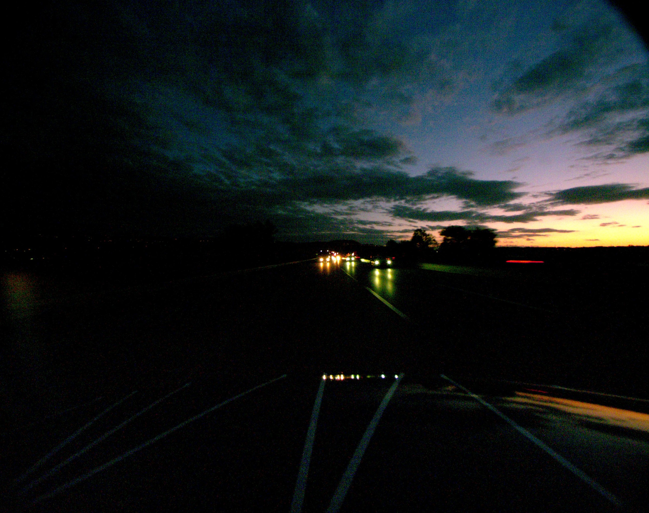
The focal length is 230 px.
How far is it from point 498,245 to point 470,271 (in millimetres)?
40007

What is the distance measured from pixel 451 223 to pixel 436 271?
4572 cm

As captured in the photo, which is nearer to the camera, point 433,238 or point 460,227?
point 460,227

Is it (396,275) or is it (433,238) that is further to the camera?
(433,238)

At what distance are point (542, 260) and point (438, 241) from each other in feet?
184

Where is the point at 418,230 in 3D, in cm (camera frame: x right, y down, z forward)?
(3149, -979, 7758)

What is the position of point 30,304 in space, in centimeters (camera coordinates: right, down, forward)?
(-661, 103, 510)

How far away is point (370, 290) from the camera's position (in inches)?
415

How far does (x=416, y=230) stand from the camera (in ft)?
260

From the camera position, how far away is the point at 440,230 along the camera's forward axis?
60.2m

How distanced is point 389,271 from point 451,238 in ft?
147

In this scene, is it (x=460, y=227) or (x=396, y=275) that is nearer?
(x=396, y=275)

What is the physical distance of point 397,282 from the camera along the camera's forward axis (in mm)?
13581

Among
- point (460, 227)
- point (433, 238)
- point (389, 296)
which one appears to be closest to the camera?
point (389, 296)

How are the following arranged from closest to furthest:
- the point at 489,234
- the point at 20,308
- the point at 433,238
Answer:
the point at 20,308 < the point at 489,234 < the point at 433,238

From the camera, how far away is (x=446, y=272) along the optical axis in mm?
18683

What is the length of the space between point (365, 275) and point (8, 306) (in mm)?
17432

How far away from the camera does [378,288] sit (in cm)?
1116

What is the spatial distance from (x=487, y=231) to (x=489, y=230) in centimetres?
36

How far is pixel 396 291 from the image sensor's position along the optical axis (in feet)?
33.5

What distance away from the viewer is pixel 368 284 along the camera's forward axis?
12.8 metres

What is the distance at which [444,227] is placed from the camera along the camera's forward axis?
195 ft

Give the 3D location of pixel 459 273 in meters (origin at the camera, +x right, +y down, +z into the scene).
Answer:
(9.90, 1.08, 16.85)
